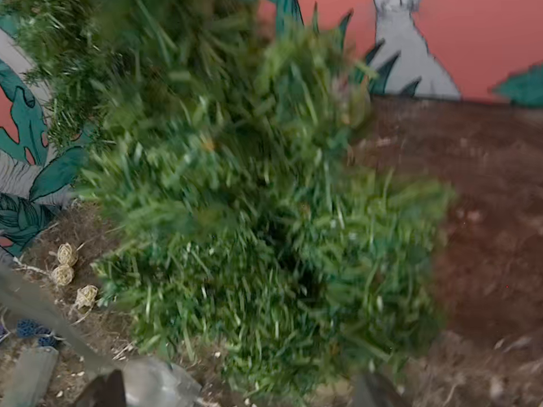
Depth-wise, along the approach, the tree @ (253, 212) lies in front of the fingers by 9.7cm.
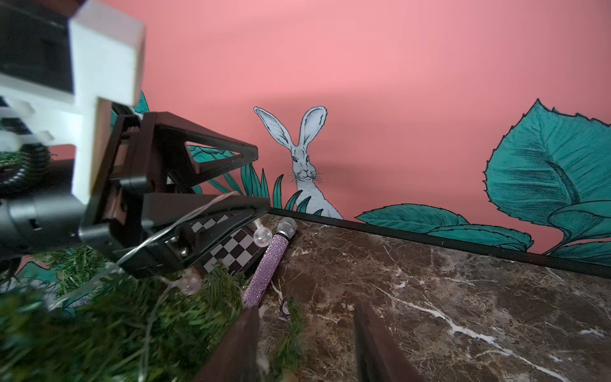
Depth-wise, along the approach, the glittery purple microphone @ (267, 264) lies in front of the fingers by 31.0cm.
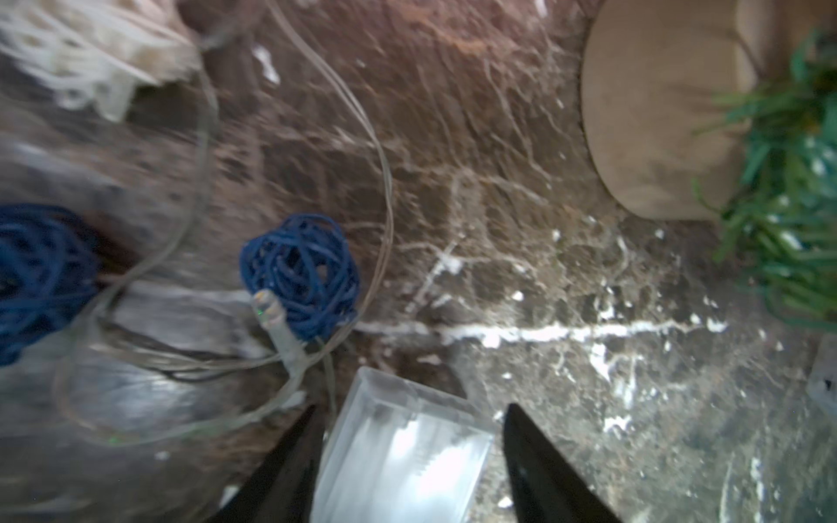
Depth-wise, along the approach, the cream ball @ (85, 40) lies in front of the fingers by 1.5cm.
